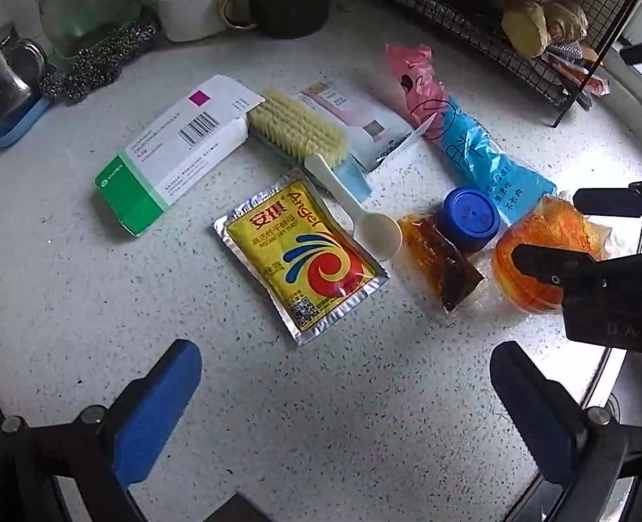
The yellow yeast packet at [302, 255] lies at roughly 8.7 in from the camera.
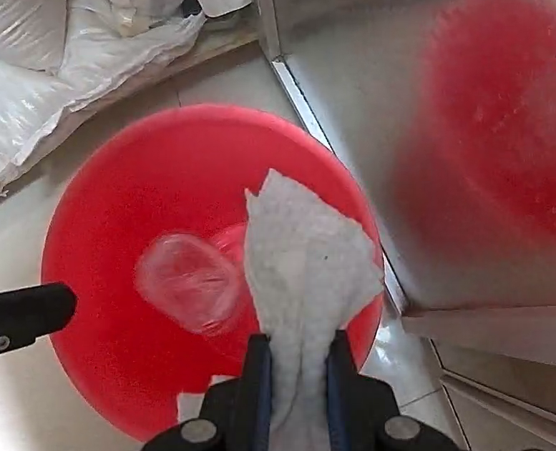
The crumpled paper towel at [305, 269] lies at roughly 4.7 in from the camera.
